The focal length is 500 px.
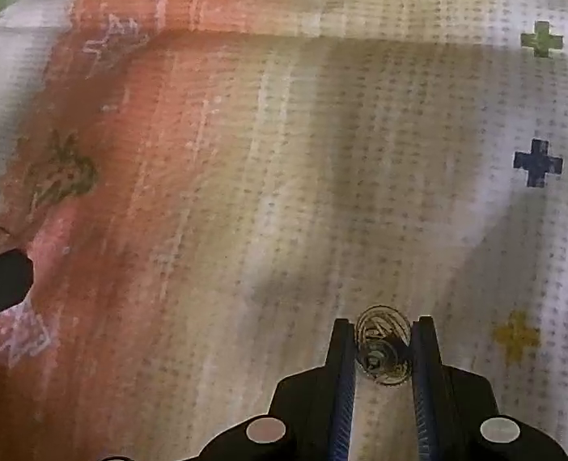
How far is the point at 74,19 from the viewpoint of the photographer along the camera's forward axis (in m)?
0.239

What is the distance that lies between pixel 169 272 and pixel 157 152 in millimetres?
50

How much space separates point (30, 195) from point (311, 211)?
0.431 feet

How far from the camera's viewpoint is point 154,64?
0.690ft

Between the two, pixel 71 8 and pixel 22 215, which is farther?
pixel 71 8

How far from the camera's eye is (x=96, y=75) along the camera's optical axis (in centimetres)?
21.9

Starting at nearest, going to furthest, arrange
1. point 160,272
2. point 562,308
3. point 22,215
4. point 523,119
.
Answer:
point 562,308 < point 523,119 < point 160,272 < point 22,215

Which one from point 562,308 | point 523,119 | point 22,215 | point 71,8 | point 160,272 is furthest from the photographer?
point 71,8

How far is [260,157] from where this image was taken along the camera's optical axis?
181 millimetres

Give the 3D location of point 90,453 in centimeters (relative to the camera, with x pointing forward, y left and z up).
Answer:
(16.6, 7.7, -8.3)

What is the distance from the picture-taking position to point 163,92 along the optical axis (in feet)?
0.667

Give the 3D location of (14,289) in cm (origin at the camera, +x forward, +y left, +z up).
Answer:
(14.7, 9.0, -1.9)

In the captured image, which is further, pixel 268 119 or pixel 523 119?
pixel 268 119

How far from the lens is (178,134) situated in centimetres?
19.5

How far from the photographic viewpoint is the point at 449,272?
0.149m

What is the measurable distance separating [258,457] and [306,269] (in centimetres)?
9.3

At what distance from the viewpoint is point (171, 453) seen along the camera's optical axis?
15.8cm

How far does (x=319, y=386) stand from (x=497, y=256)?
8.1 centimetres

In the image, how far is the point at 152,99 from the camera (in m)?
0.204

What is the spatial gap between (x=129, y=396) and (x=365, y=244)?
101 mm

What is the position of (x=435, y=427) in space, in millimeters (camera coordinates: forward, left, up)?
(81, -26, -35)

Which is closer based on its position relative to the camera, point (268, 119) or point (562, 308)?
point (562, 308)

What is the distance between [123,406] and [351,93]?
142 millimetres
